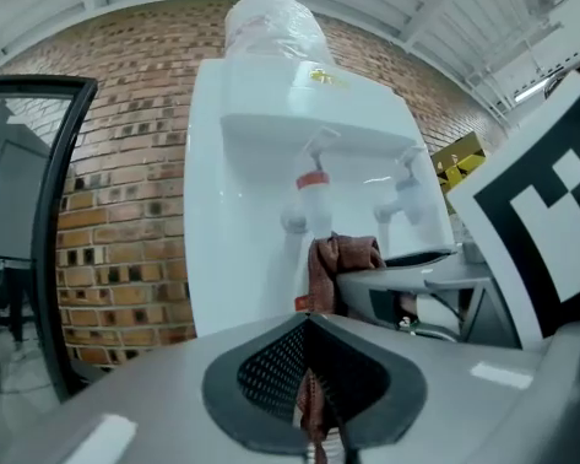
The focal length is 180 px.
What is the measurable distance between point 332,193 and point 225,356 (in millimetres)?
169

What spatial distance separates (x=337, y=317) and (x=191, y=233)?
0.11 metres

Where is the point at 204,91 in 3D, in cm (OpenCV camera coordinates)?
(-8.1, -12.7, 13.7)

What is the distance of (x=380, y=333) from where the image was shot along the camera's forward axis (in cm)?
7.7

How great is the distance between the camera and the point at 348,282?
0.416ft

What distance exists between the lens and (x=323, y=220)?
124mm

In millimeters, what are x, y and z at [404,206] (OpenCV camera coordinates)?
(114, -25, 165)

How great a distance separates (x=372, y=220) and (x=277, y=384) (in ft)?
0.58

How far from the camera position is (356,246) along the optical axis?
14.0 centimetres

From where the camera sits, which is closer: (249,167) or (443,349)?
(443,349)

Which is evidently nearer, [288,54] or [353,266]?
[353,266]

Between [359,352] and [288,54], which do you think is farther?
[288,54]

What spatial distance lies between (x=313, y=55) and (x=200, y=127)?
0.858 ft

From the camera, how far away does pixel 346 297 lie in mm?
134

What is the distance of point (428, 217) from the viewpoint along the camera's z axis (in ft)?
0.66

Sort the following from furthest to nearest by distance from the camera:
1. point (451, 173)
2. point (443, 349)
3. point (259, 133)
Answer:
point (451, 173), point (259, 133), point (443, 349)

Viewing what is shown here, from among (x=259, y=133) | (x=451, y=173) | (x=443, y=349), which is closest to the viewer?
(x=443, y=349)

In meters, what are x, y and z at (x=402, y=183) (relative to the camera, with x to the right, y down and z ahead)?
(0.110, -0.047, 0.159)

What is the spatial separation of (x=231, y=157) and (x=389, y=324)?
0.572 ft

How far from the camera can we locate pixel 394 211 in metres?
0.19

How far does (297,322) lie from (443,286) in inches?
2.93

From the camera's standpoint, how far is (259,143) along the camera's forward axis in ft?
0.56

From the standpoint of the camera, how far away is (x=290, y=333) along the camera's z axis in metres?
0.09
